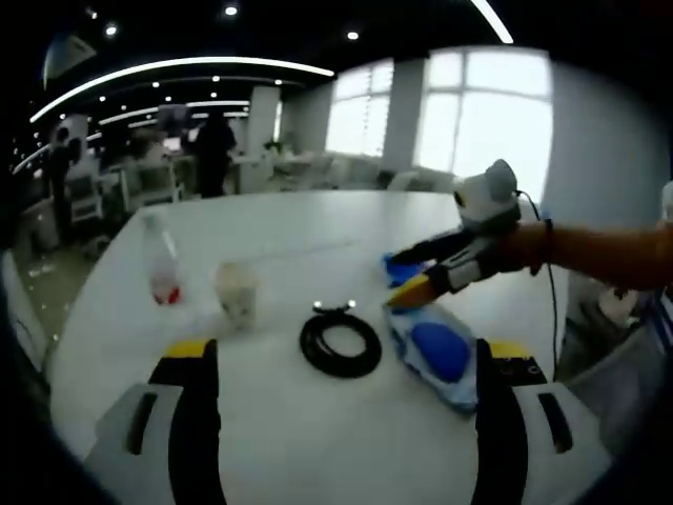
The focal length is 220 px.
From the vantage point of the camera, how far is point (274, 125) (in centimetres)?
471.2

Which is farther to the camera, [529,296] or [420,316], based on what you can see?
[529,296]

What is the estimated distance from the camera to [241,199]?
0.875m

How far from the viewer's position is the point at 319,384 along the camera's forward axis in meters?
0.221

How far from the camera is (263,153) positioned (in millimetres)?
3032

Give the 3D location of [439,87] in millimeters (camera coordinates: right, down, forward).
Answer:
(1191, -2031, 2146)

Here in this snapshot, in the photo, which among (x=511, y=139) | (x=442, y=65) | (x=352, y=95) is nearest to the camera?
(x=511, y=139)

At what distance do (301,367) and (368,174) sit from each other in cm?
255.0

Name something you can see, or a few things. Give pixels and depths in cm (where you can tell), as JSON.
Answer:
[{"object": "clear bag", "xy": [436, 352]}, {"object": "small blue packet", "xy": [403, 271], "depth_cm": 46.1}, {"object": "plastic bottle", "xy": [161, 268], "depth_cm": 18.9}, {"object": "white table", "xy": [273, 226], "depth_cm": 63.3}, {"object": "paper cup", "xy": [237, 295], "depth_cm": 24.7}, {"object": "black cable coil", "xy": [340, 343]}]

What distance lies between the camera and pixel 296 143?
522.3 cm

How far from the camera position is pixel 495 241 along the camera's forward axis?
0.205 meters

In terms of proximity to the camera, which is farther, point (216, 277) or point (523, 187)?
point (523, 187)

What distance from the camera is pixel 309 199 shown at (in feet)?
3.175

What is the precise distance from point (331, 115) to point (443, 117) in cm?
254.2

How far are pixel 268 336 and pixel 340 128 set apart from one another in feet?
14.082

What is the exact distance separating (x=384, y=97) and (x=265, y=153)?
6.671 feet

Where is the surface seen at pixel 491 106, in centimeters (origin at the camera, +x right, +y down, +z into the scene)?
(158.9, -152.6, 169.2)

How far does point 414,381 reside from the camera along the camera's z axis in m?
0.234
